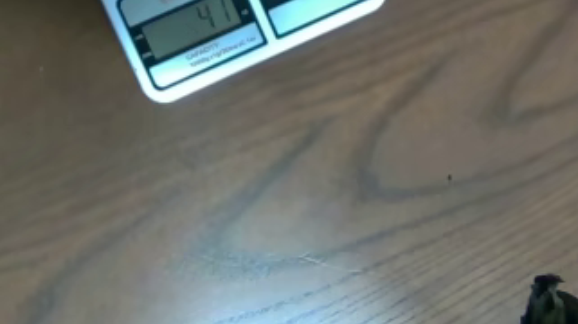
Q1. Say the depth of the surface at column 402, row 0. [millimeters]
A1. 354 millimeters

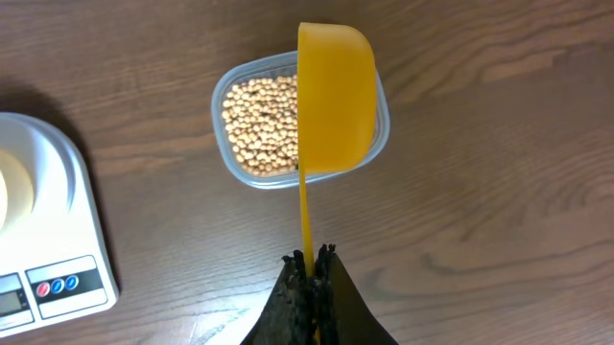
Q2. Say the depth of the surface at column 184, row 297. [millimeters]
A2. 344 millimeters

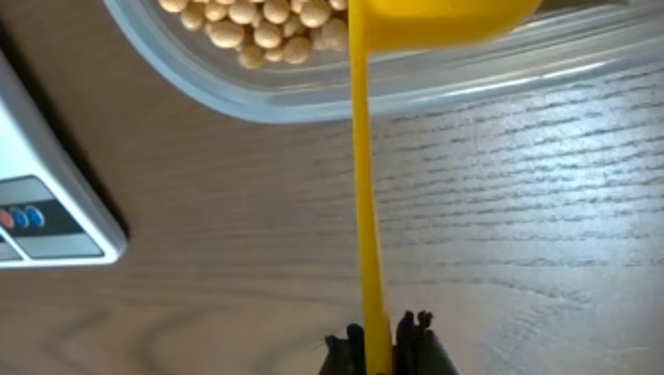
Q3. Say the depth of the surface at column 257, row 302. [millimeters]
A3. 326 millimeters

